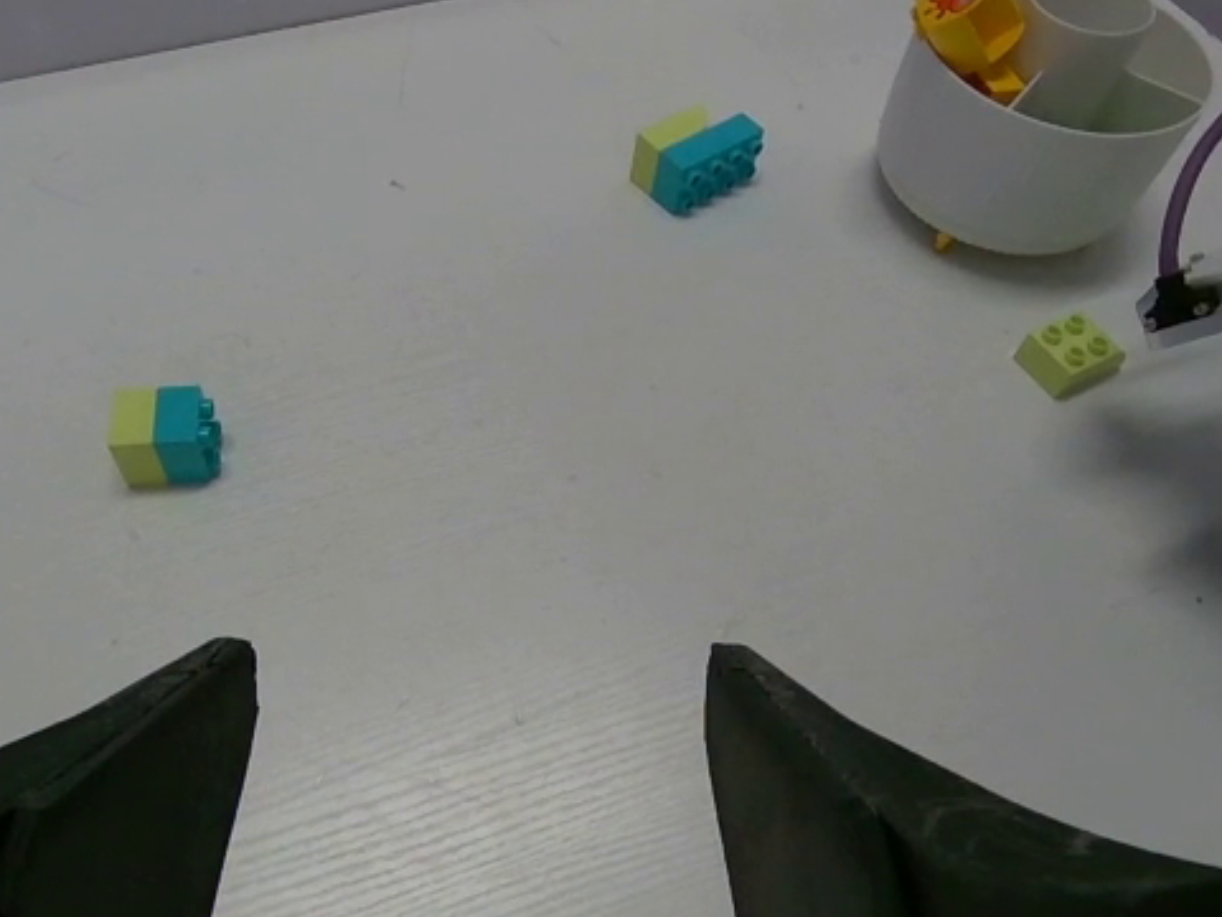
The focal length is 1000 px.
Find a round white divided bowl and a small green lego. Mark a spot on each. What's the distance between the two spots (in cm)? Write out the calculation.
Round white divided bowl: at (1007, 181), depth ≈ 50.1 cm
Small green lego: at (1070, 354), depth ≈ 49.4 cm
Offset in the image plane ≈ 9.3 cm
Depth offset = 50.1 - 49.4 = 0.7 cm
Straight-line distance = sqrt(offset in the image plane^2 + depth offset^2) = sqrt(9.3^2 + 0.7^2) = 9.3 cm
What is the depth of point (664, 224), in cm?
56.4
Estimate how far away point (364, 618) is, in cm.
42.8
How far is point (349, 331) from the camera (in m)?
0.513
